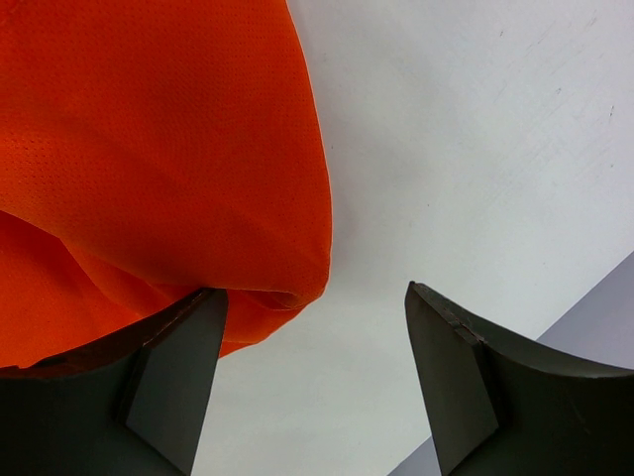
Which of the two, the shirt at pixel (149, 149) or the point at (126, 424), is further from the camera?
The shirt at pixel (149, 149)
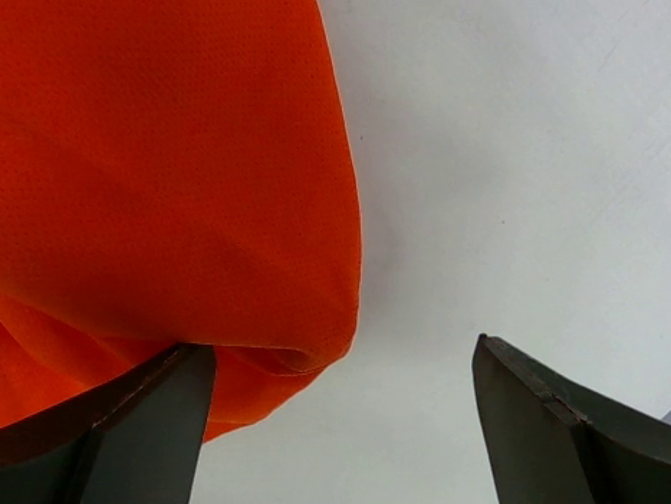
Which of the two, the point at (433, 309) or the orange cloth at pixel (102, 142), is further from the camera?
The point at (433, 309)
